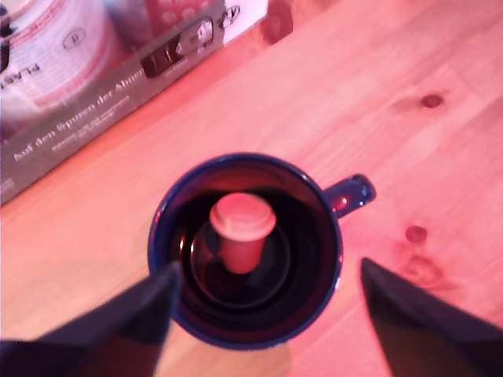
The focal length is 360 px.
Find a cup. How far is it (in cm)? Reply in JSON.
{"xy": [255, 309], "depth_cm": 21.7}
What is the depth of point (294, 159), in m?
0.260
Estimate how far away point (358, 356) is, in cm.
23.2
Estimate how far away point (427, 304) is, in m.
0.094
